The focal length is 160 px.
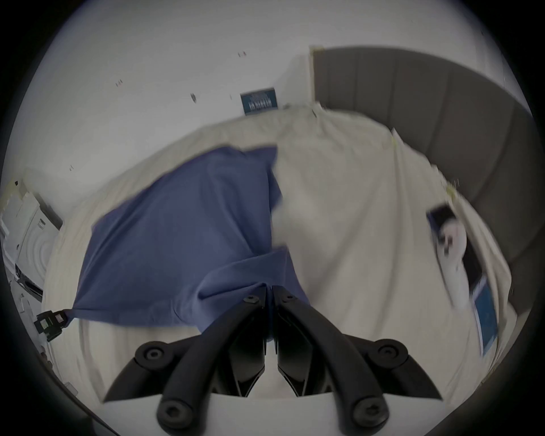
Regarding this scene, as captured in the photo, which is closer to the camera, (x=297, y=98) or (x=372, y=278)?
(x=372, y=278)

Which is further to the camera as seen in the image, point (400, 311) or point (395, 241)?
point (395, 241)

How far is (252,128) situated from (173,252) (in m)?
0.466

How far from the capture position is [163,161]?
1.587ft

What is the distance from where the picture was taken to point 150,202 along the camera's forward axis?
0.877ft

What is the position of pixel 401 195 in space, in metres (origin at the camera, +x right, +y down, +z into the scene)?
(0.214, -0.038, 0.210)

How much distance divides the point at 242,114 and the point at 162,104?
16.45 inches

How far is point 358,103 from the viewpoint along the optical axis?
390 mm

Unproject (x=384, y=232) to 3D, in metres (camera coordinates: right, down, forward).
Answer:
(0.152, 0.019, 0.186)

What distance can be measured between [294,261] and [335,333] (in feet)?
0.446

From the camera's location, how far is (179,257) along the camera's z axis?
0.199m

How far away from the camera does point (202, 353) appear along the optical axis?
0.138 feet

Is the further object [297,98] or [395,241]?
[297,98]

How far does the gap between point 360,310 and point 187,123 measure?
0.930m

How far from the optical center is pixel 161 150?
2.002ft

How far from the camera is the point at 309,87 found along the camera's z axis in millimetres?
658

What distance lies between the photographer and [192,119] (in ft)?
2.103

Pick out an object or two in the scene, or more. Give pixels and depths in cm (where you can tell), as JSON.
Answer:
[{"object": "padded grey headboard", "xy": [427, 111]}, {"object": "small dark sign", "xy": [259, 100], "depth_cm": 67.8}, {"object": "plain white wall", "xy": [148, 74]}]
